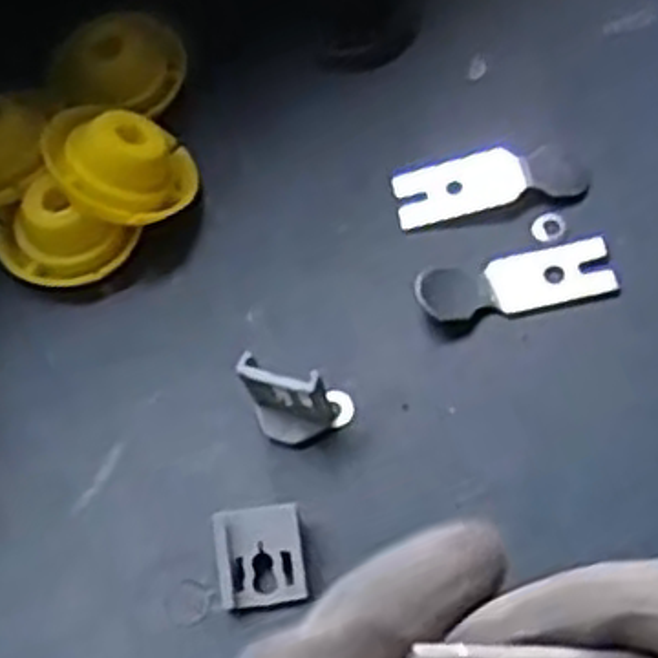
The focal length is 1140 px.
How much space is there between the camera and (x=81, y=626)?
32.8 centimetres

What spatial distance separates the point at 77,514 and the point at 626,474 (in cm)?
16.4

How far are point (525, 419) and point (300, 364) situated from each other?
7.2cm

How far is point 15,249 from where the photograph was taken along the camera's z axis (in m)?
0.39

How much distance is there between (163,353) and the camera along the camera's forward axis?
36.7 centimetres

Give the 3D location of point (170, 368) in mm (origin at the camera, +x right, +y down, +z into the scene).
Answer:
(-50, 13, 364)

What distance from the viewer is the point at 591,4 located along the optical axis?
0.41m

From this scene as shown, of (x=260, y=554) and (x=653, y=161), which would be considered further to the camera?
(x=653, y=161)

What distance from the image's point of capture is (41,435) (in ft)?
1.18

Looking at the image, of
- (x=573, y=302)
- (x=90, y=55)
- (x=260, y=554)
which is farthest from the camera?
(x=90, y=55)

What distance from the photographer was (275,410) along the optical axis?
35.0 cm

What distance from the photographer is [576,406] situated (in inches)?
13.48

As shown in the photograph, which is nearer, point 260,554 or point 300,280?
point 260,554

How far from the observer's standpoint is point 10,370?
37.2 cm

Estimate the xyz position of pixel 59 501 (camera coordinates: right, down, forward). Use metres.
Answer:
(-0.081, 0.052, 0.349)

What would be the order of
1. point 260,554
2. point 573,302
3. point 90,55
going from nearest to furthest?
point 260,554, point 573,302, point 90,55

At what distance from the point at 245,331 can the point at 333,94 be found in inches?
3.88

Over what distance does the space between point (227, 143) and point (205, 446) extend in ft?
0.37

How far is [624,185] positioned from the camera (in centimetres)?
37.6

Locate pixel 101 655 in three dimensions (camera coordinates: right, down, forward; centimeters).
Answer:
(-6.4, 9.2, 32.3)

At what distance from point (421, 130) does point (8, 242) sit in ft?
0.47

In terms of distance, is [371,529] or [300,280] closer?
[371,529]

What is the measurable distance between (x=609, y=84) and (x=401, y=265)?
101mm
